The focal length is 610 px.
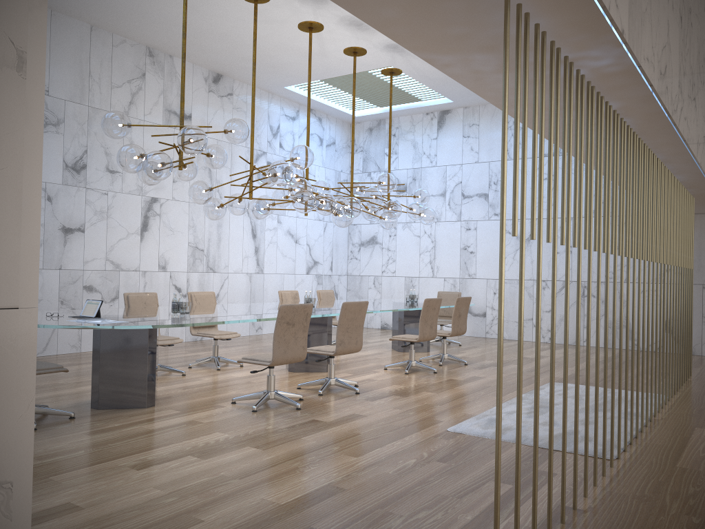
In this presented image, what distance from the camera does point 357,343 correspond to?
675cm

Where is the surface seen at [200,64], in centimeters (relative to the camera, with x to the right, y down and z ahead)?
(-274, -360, 1100)

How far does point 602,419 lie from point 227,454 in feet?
11.2

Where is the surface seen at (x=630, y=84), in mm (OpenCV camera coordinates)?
(1712, -1110, 3763)

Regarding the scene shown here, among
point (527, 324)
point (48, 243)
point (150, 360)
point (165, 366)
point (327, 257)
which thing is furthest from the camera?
point (327, 257)

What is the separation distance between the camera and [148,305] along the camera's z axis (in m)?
7.66

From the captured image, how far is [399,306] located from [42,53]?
8.22 meters

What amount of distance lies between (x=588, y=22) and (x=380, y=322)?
11.9 meters

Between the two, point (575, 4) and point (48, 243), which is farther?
point (48, 243)

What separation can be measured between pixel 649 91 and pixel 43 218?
799 cm

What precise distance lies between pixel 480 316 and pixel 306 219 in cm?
439

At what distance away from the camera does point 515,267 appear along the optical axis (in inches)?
498

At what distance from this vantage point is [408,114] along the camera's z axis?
14110mm

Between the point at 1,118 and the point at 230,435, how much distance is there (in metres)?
4.50

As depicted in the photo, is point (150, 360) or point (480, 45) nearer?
point (480, 45)

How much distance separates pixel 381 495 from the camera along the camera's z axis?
3.57 metres

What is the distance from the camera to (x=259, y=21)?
907cm

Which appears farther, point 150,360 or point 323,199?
point 323,199

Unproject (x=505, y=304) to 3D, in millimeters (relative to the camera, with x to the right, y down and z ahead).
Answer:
(3197, 826, 12743)

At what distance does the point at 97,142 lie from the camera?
944 cm

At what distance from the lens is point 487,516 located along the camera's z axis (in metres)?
3.30

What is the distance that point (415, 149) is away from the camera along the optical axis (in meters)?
14.1

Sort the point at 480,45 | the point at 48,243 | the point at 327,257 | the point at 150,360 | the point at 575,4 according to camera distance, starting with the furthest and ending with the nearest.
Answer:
the point at 327,257 → the point at 48,243 → the point at 150,360 → the point at 480,45 → the point at 575,4
